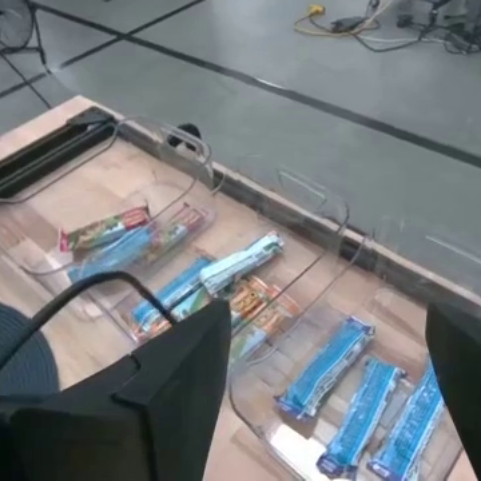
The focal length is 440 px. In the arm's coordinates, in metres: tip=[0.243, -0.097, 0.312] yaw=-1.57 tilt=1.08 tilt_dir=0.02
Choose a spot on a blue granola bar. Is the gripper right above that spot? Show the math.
Blue granola bar: pixel (301, 400)
Going straight down, the gripper lands: below the picture
Error right in the picture ≈ -0.015 m
Error up in the picture ≈ 0.102 m
Picture right, in the arm's axes = (cos(yaw), sin(yaw)) = (cos(-1.57), sin(-1.57)) = (0.001, -1.000)
Picture up, in the arm's axes = (-sin(yaw), cos(yaw)) = (1.000, 0.001)
Move = error right × picture right + error up × picture up = -0.015 × (0.001, -1.000) + 0.102 × (1.000, 0.001) = (0.102, 0.015) m
Goal = tip + move = (0.243, -0.097) + (0.102, 0.015) = (0.345, -0.082) m
Distance to move = √(0.102² + 0.015²) = 0.103 m
Lined up (within 0.02 m)? 0.103 ≥ 0.02, so no
